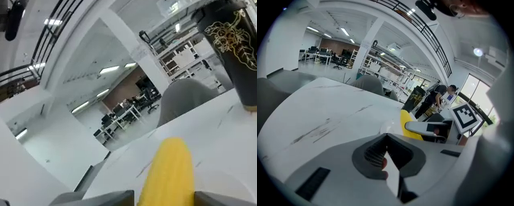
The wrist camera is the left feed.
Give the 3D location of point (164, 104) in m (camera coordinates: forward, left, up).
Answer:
(0.724, -0.221, -0.004)

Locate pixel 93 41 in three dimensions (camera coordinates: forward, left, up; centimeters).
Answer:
(281.3, 84.3, 141.5)

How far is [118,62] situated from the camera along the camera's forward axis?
5.492m

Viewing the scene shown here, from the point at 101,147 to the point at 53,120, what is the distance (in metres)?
2.094

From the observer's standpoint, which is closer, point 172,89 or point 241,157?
point 241,157

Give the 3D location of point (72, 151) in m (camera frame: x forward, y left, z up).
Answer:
(3.986, 2.080, -1.593)

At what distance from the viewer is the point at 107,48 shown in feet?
12.687

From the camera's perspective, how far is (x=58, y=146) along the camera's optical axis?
380.6 cm

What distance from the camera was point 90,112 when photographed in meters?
5.665

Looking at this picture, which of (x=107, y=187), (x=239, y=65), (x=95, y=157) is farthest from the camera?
(x=95, y=157)

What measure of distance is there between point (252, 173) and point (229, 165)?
0.036m

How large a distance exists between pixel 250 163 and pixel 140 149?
327mm

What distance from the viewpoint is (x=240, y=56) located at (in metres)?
0.127

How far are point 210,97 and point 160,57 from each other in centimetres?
168.8

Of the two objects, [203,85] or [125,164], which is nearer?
[125,164]

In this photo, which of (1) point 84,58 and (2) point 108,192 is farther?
(1) point 84,58

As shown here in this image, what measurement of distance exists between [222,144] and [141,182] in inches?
7.25

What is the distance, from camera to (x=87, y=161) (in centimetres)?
408.5

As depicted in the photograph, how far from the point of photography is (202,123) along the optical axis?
0.242 m

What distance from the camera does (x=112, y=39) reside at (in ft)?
11.528

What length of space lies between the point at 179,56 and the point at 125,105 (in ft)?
13.085

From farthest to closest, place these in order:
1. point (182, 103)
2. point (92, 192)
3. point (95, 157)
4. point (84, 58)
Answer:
point (95, 157)
point (84, 58)
point (182, 103)
point (92, 192)

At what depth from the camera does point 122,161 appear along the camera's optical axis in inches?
15.51
